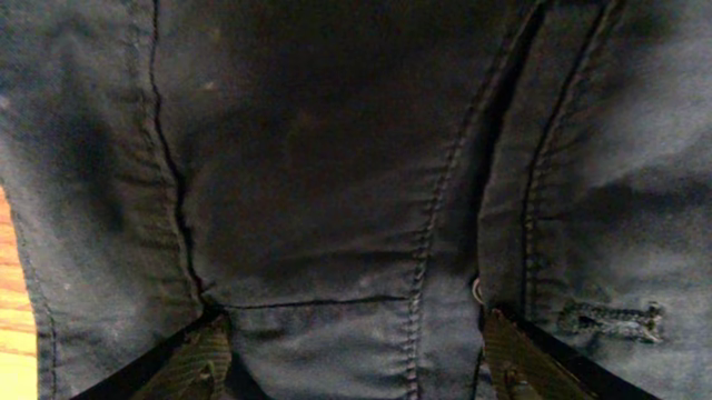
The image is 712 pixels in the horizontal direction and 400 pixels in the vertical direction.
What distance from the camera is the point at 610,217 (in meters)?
0.10

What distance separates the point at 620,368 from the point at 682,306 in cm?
2.4

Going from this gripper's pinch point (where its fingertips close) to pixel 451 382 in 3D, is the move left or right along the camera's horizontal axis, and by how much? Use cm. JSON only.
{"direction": "right", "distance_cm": 3.0}

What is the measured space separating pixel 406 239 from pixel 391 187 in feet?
0.05

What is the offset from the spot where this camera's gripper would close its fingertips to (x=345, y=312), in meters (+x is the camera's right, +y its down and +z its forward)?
(-0.003, -0.001, 0.011)

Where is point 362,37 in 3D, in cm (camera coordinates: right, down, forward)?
(0.1, -3.9, 8.5)

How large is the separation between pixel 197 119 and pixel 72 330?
7.5 centimetres

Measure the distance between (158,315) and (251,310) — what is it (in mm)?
27

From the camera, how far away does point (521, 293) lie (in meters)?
0.10

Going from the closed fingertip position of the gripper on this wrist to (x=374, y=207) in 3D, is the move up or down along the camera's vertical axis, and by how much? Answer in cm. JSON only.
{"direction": "up", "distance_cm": 3.2}

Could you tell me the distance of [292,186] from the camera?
97 mm

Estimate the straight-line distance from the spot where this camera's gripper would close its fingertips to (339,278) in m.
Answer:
0.01

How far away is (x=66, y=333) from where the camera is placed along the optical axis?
107 millimetres

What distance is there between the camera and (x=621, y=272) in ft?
0.32

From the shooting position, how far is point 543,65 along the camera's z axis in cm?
8.8

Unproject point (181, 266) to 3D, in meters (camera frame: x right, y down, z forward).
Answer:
(-0.051, 0.019, 0.103)

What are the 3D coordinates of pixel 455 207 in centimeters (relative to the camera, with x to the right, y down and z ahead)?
(2.7, 0.2, 9.9)

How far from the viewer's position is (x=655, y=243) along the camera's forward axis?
96 mm

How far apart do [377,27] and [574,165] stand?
0.203 ft

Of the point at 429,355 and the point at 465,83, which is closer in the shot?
the point at 465,83

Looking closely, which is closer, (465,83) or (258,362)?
(465,83)

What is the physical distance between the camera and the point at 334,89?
90 millimetres

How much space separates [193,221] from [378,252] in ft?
0.17

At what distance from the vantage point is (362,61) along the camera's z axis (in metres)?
0.09
